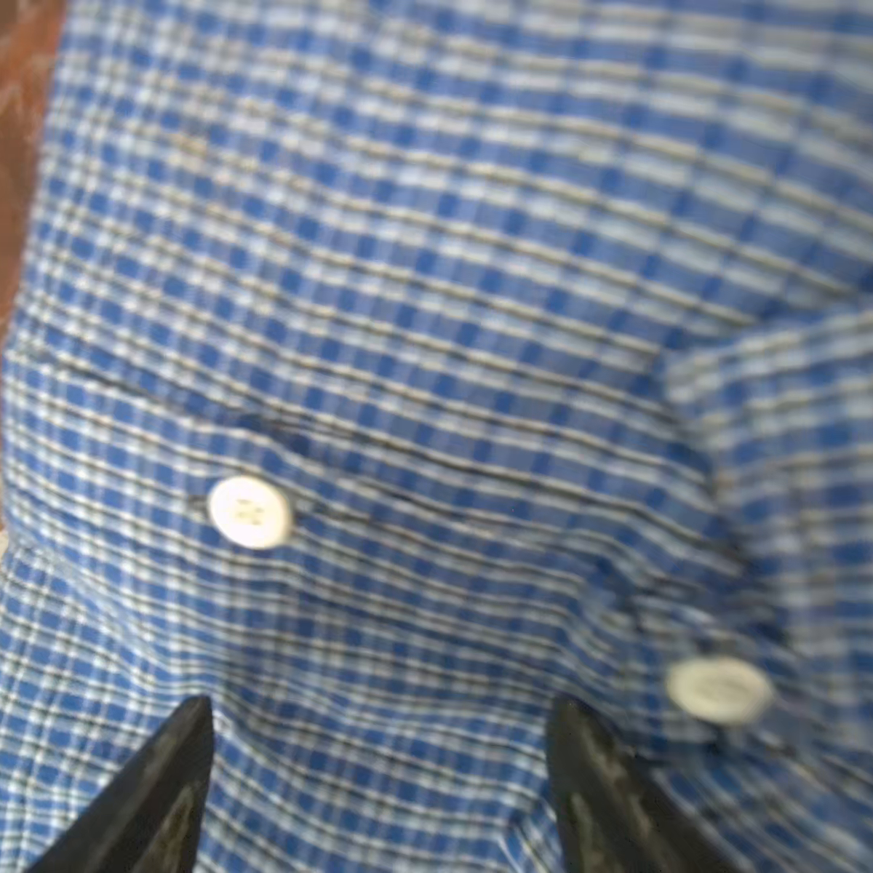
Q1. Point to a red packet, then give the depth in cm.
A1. Not found.

